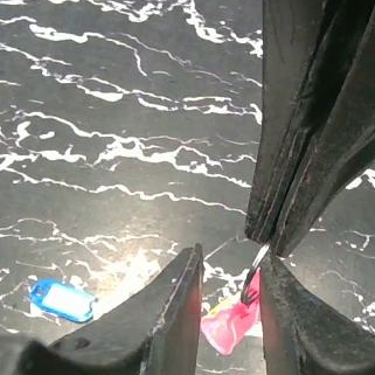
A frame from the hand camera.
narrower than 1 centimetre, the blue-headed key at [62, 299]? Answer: nope
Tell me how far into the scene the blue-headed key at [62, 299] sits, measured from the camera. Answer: 32.9 centimetres
